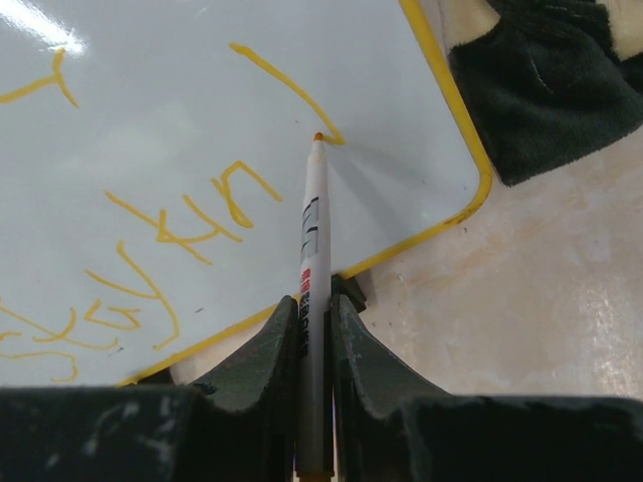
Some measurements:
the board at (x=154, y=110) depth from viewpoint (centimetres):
17
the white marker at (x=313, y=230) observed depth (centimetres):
15
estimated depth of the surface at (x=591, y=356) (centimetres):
22
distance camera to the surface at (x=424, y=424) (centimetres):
3
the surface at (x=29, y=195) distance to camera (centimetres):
19
